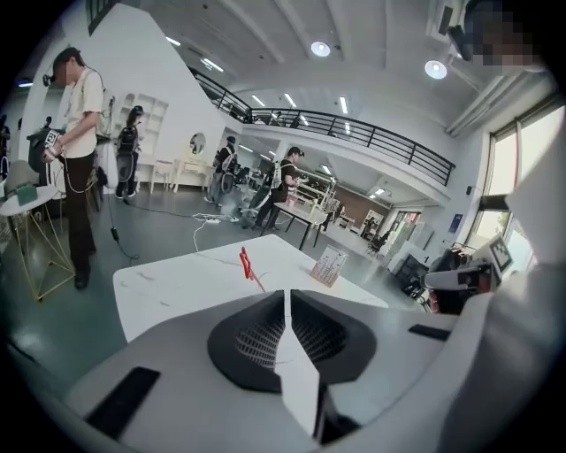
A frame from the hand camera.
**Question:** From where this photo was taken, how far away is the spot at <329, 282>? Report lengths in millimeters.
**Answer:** 499

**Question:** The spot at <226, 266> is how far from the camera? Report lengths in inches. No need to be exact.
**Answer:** 16

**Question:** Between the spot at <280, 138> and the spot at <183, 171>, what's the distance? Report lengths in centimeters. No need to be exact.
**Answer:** 328

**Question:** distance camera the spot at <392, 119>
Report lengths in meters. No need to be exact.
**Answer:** 2.82

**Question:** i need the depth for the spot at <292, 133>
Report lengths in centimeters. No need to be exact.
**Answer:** 385

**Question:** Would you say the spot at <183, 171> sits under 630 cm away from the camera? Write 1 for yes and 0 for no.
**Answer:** 1

